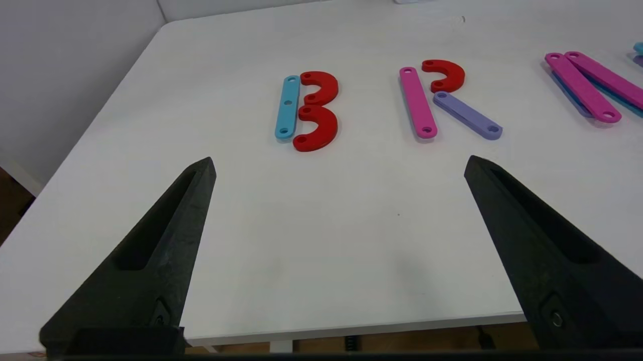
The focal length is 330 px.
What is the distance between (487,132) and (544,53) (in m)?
0.174

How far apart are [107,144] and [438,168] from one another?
1.190 feet

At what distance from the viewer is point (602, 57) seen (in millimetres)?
359

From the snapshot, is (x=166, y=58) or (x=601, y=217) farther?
(x=166, y=58)

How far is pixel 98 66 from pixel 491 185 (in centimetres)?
56.8

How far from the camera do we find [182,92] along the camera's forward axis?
1.420 feet

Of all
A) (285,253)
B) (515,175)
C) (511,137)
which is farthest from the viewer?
(511,137)

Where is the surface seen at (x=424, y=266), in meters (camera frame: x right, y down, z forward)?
(0.075, 0.062, 0.227)

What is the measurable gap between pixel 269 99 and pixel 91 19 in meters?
0.316

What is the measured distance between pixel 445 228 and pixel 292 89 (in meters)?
0.232

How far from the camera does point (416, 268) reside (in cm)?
22.7

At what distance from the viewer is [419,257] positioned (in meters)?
0.232

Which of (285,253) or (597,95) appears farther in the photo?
(597,95)

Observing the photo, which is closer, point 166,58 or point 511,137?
point 511,137

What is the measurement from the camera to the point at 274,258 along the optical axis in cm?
24.6

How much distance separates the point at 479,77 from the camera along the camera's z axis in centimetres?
36.5

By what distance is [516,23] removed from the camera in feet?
1.431

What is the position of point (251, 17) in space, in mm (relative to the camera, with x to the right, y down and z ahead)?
(-119, -288, 577)

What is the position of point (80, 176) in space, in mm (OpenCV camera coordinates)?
(-253, -1, 341)

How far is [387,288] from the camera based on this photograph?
8.66 inches

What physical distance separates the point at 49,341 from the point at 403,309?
19.1 centimetres

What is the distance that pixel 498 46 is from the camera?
402 millimetres

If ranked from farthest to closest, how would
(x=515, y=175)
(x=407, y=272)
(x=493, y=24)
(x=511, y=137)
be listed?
(x=493, y=24) > (x=511, y=137) > (x=515, y=175) > (x=407, y=272)
